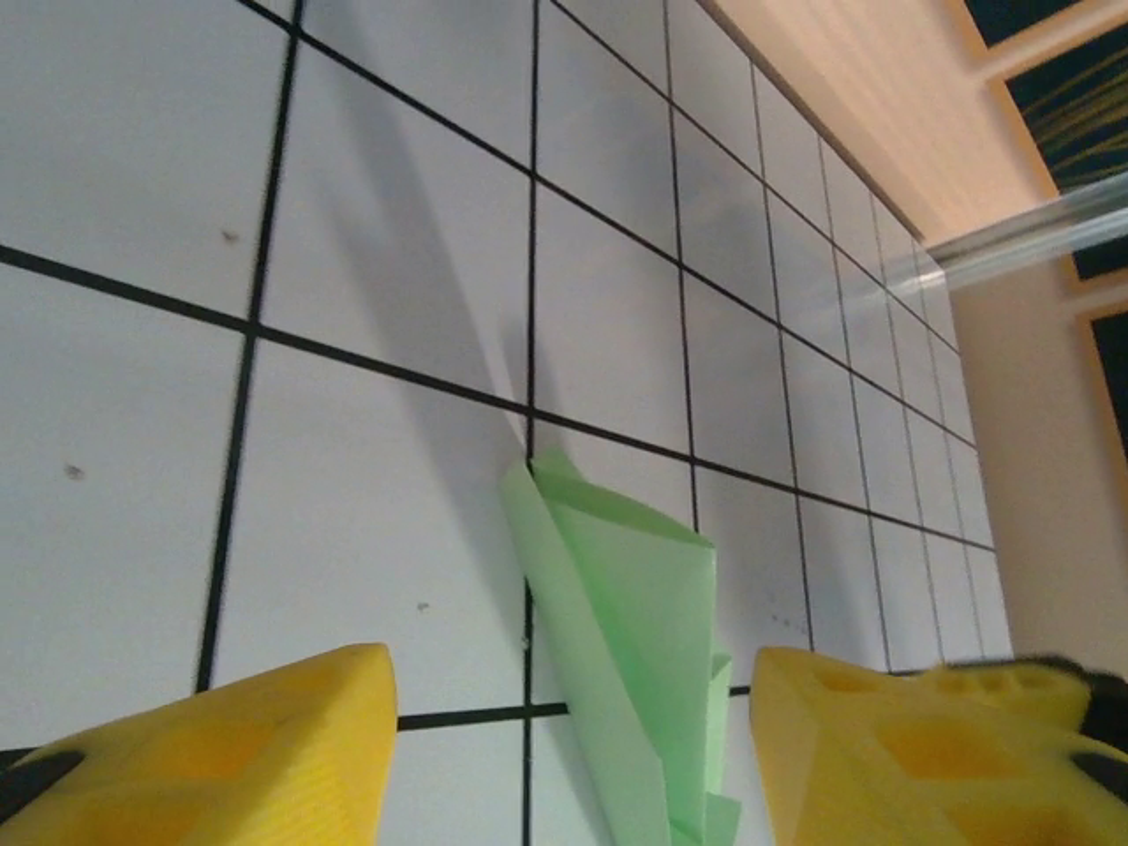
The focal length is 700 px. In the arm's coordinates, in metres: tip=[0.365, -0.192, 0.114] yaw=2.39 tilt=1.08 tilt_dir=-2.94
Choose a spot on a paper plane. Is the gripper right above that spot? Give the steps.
Paper plane: at (626, 635)
Spot straight below the gripper: (238, 676)
Error right in the picture ≈ 0.094 m
Error up in the picture ≈ 0.011 m
Picture right, in the arm's axes = (cos(yaw), sin(yaw)) = (cos(2.39), sin(2.39)) = (-0.731, 0.683)
Picture up, in the arm's axes = (-sin(yaw), cos(yaw)) = (-0.683, -0.731)
Move = error right × picture right + error up × picture up = 0.094 × (-0.731, 0.683) + 0.011 × (-0.683, -0.731) = (-0.076, 0.056) m
Goal = tip + move = (0.365, -0.192) + (-0.076, 0.056) = (0.289, -0.136) m
Length of the move = √((-0.076)² + 0.056²) = 0.094 m
Lined up (within 0.02 m)? 0.094 ≥ 0.02, so no
